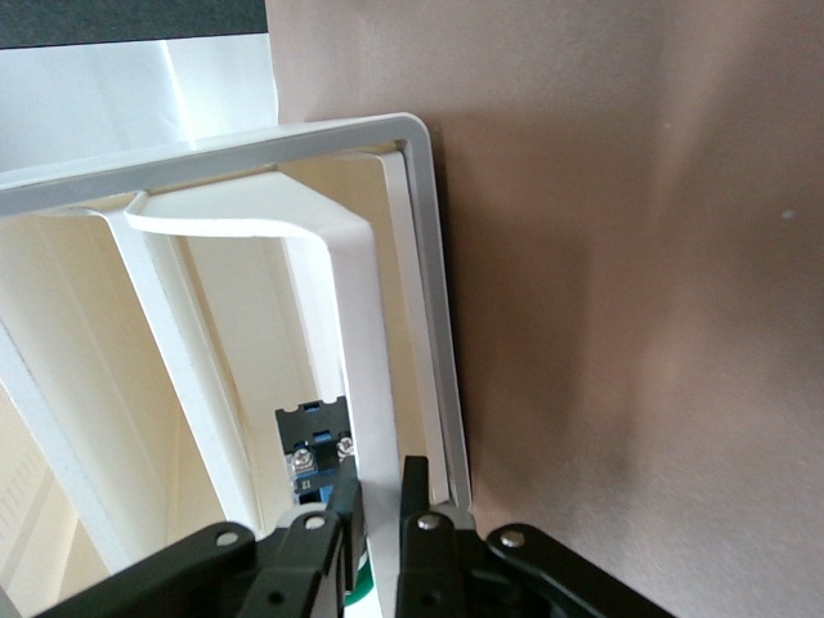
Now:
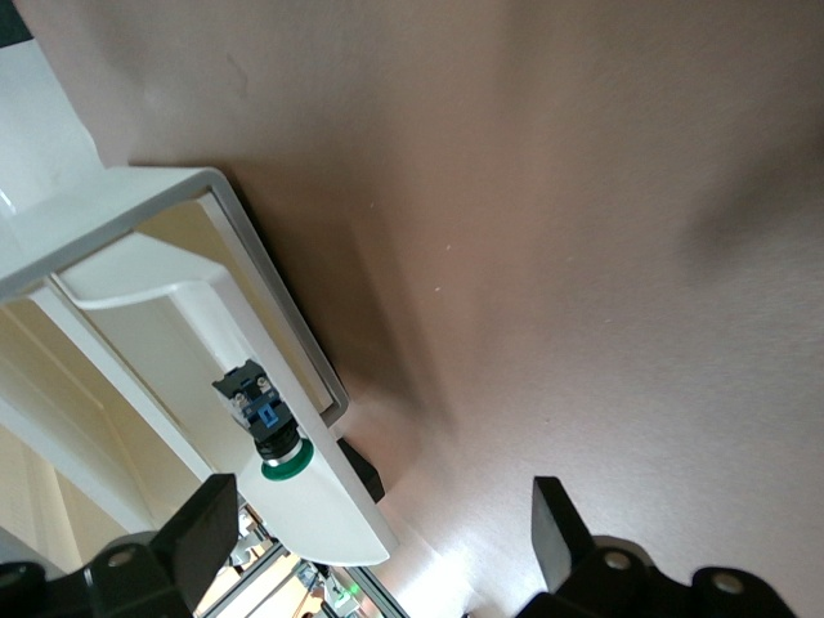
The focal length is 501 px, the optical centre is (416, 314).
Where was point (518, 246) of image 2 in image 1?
out of view
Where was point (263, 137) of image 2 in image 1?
[535, 60]
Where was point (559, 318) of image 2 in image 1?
out of view
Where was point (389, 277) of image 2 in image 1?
[718, 378]
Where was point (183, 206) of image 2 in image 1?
[357, 160]
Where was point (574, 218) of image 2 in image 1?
out of view
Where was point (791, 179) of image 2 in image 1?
out of view
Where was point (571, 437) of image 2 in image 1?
out of view
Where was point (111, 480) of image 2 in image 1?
[128, 504]
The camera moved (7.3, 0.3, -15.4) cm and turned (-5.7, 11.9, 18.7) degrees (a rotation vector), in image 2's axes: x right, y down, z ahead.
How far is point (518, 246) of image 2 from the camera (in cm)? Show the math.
Match in image 1: out of view, so can't triangulate
Depth by eye: about 21.3 cm
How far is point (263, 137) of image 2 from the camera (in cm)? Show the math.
Match in image 1: (535, 60)
Lens distortion: small
Without the rotation = (535, 60) rotated by (5.7, -11.9, -18.7) degrees = (335, -12)
Shift in y = -12 - 137 = -149 px
Pixels from centre = -12 - 314 = -326 px
Depth = (focal length * move down - pixels from centre * move ahead) / shift = (501 * 0.3 - (-326) * (-15.4)) / (-149) = (150.3 - 5020.4) / (-149) = -4870.1 / (-149) = 32.7 cm
